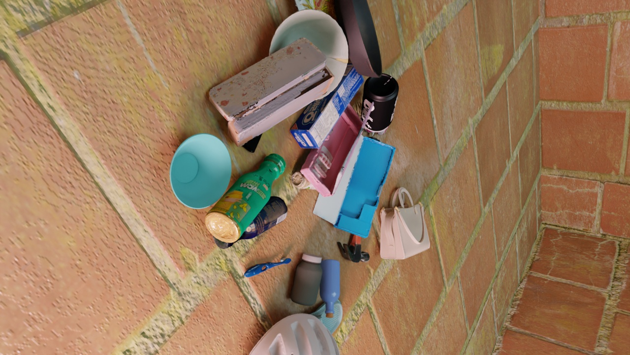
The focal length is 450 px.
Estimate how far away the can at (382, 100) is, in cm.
108.8
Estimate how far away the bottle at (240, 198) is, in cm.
81.8
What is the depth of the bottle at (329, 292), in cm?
106.5
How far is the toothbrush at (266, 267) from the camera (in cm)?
93.8
